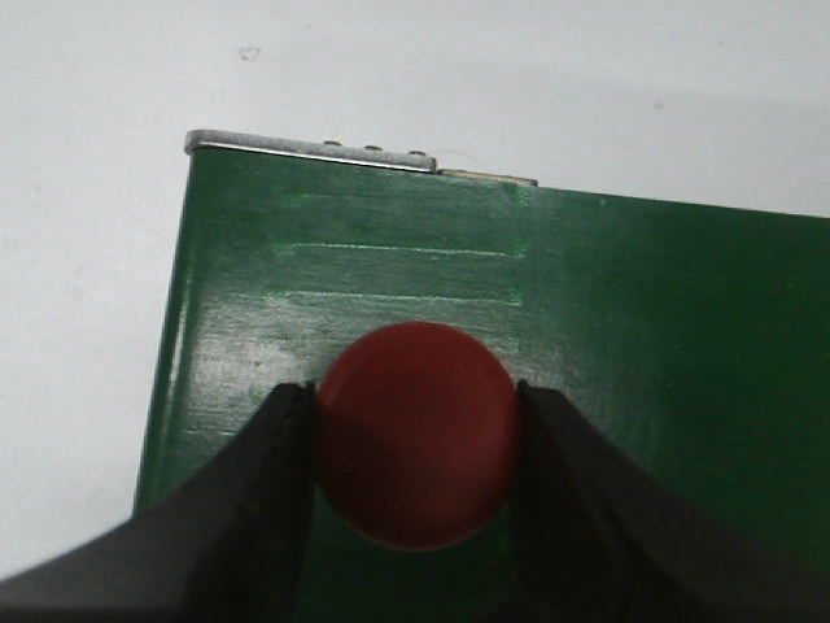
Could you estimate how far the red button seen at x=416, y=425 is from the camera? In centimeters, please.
11.3
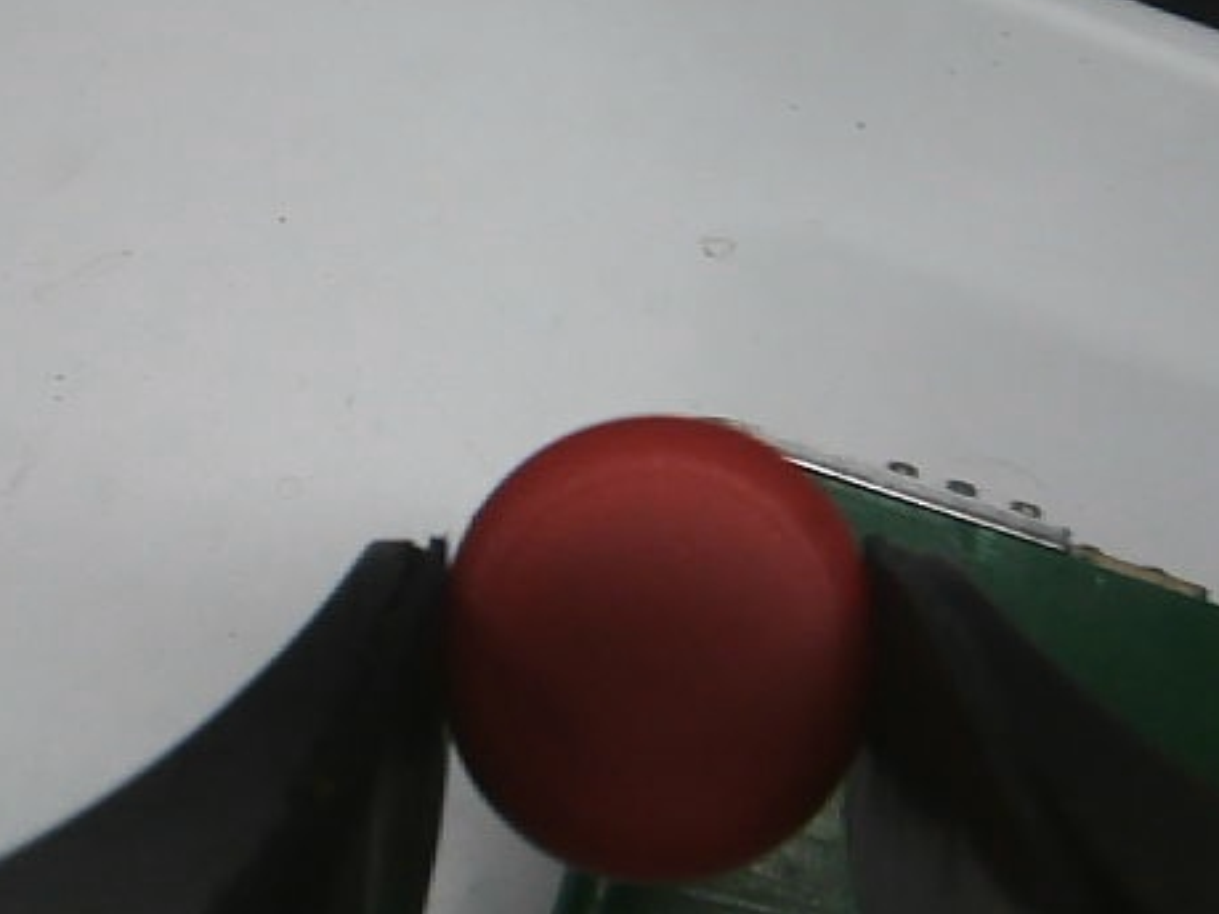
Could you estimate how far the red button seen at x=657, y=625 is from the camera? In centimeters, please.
11.2
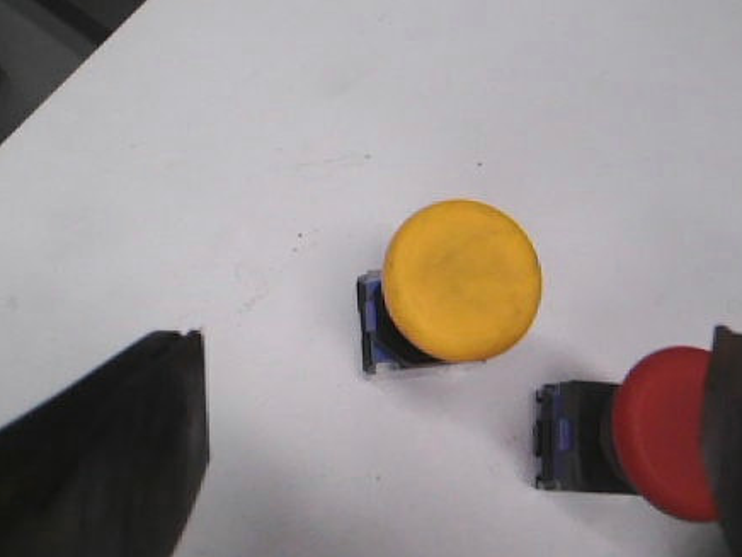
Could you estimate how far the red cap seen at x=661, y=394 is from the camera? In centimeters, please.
19.9
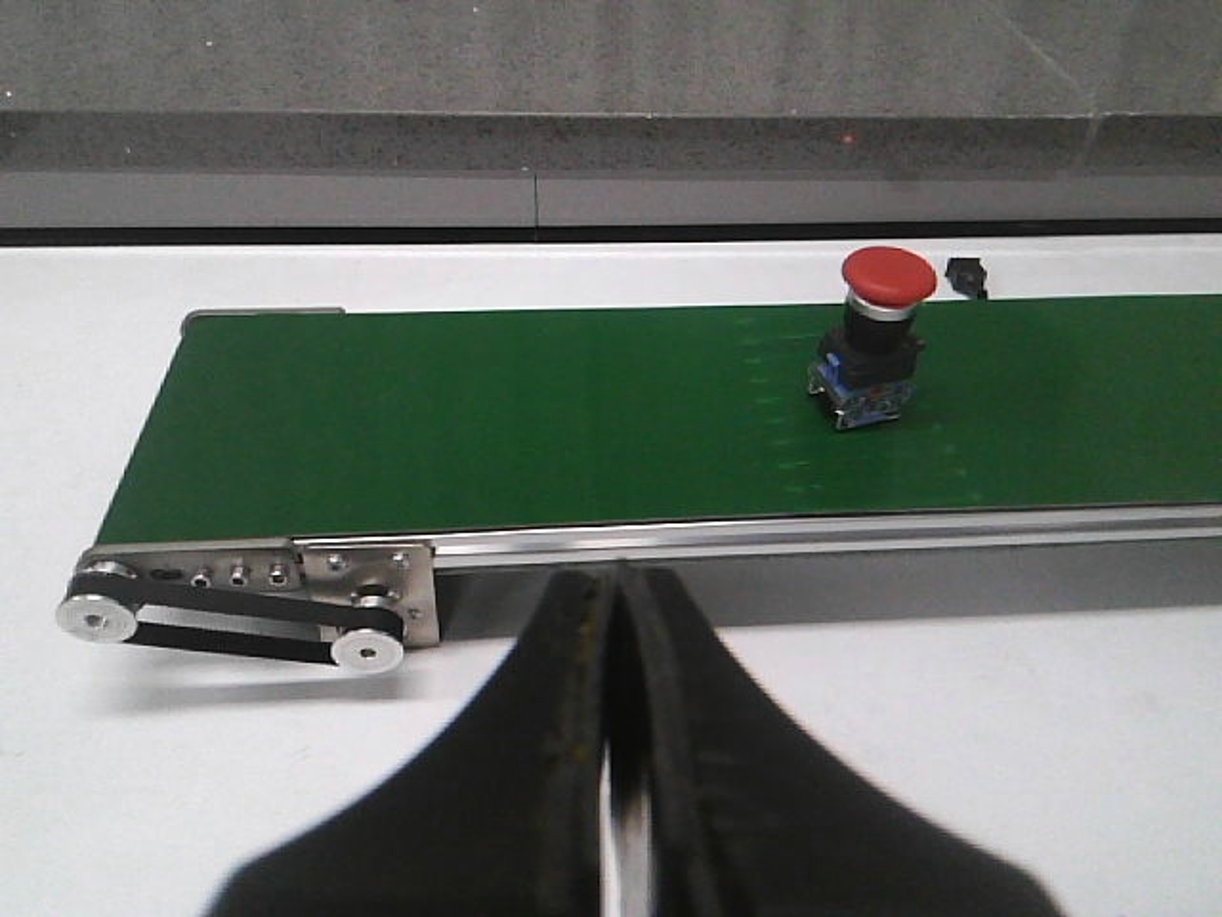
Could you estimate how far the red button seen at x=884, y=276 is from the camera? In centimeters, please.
38.0
